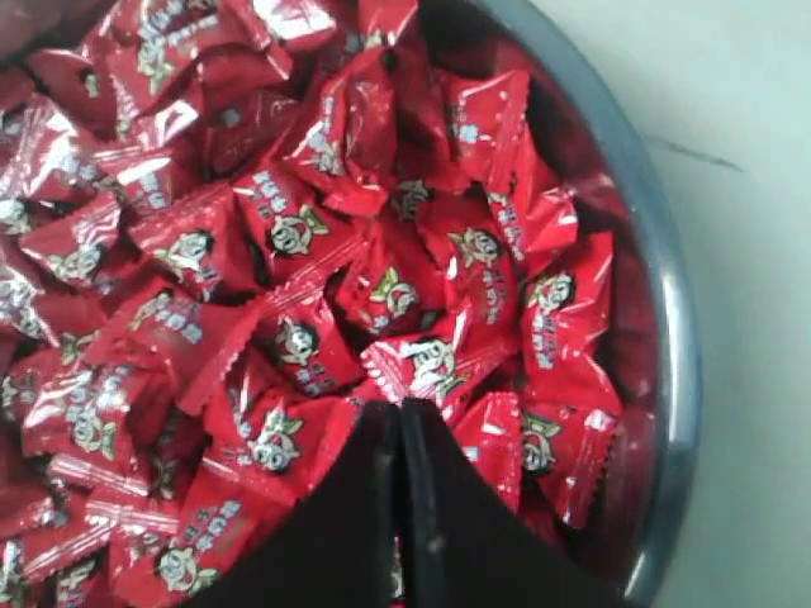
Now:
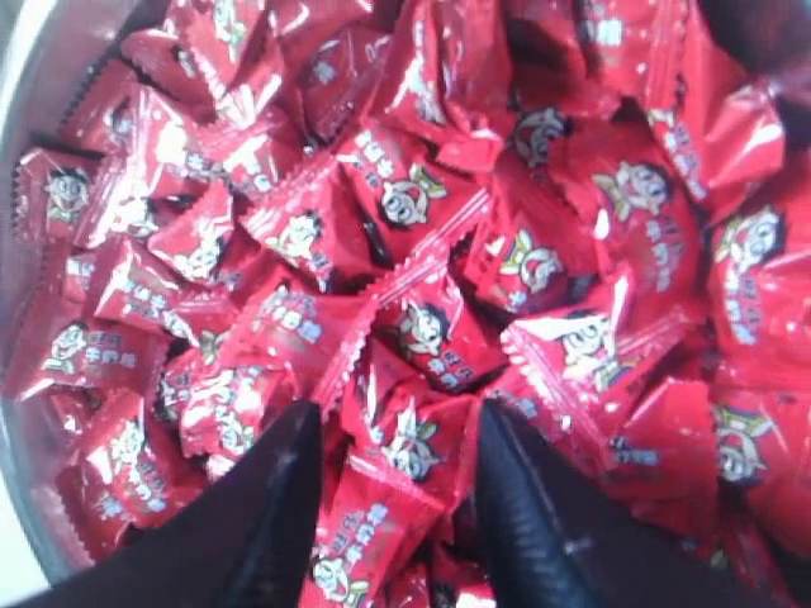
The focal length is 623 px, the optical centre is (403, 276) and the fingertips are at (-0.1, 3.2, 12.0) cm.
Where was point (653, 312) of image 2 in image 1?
[482, 340]
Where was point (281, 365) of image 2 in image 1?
[159, 362]
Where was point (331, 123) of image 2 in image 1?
[229, 160]
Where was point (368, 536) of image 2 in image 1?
[219, 527]
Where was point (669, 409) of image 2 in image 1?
[490, 415]
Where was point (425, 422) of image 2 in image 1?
[292, 418]
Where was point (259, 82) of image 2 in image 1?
[173, 115]
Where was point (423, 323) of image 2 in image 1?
[296, 338]
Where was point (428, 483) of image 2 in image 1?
[287, 475]
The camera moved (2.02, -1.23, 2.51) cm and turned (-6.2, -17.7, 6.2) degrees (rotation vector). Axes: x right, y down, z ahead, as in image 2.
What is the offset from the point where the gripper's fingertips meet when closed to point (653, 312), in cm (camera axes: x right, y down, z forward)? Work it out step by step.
Same point in image 1: (482, 340)
Lens distortion: small
Without the rotation = (482, 340) rotated by (6.2, 17.7, -6.2) degrees = (695, 254)
Disparity in y = 254 - 312 = -58 px
Pixels from centre = 254 - 276 = -22 px
Depth = (focal length · move down - pixels from centre · move ahead) / disparity = (623 · (-1.23) - (-22) · 2.51) / (-58) = (-766.29 - (-55.22)) / (-58) = -711.07 / (-58) = 12.3 cm
Right of the camera = (x - centre x) · depth / focal length = (653 - 403) · 12.3 / 623 = 4.9 cm
Down from the camera = (y - centre y) · depth / focal length = (312 - 276) · 12.3 / 623 = 0.7 cm
Offset = (right, down, depth) - fingertips = (4.9, 0.7, 12.3) - (-0.1, 3.2, 12.0) = (5.0, -2.5, 0.3) cm
Would the fingertips close on that exact spot? no
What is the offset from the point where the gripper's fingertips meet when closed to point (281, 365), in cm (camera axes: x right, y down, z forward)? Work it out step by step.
Same point in image 1: (159, 362)
Lens distortion: small
Without the rotation = (159, 362) rotated by (6.2, 17.7, -6.2) degrees = (370, 304)
Disparity in x = 370 - 281 = 89 px
Pixels from centre = 370 - 403 = -33 px
Depth = (focal length · move right - pixels from centre · move ahead) / disparity = (623 · 2.02 - (-33) · 2.51) / 89 = (1258.46 - (-82.83)) / 89 = 1341.29 / 89 = 15.1 cm
Right of the camera = (x - centre x) · depth / focal length = (281 - 403) · 15.1 / 623 = -3.0 cm
Down from the camera = (y - centre y) · depth / focal length = (365 - 276) · 15.1 / 623 = 2.2 cm
Offset = (right, down, depth) - fingertips = (-3.0, 2.2, 15.1) - (-0.1, 3.2, 12.0) = (-2.9, -1.0, 3.1) cm
Would the fingertips close on that exact spot? no
